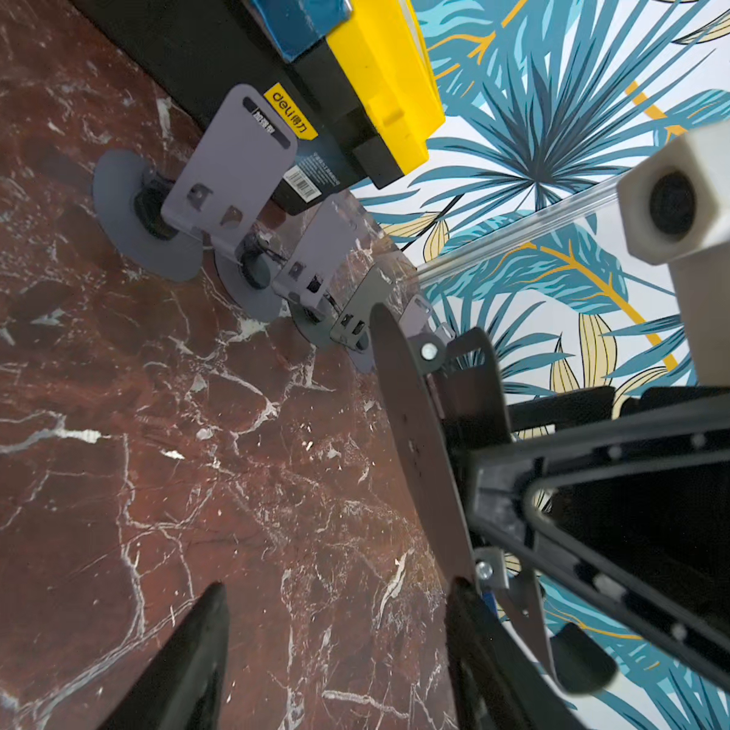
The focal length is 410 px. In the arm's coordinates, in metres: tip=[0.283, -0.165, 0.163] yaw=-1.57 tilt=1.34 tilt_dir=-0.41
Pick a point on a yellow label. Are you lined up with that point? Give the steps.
Yellow label: at (308, 132)
Where the gripper would land if lowered straight down: (5, 630)
Offset right in the picture ≈ 0.048 m
Offset up in the picture ≈ 0.349 m
Picture right, in the arm's axes = (cos(yaw), sin(yaw)) = (cos(-1.57), sin(-1.57)) = (0.001, -1.000)
Picture up, in the arm's axes = (-sin(yaw), cos(yaw)) = (1.000, 0.001)
Move = offset right × picture right + offset up × picture up = 0.048 × (0.001, -1.000) + 0.349 × (1.000, 0.001) = (0.349, -0.048) m
Target = tip + move = (0.283, -0.165) + (0.349, -0.048) = (0.632, -0.213) m
Length of the move = √(0.349² + (-0.048)²) = 0.352 m
Lined up (within 0.02 m)? 0.352 ≥ 0.02, so no
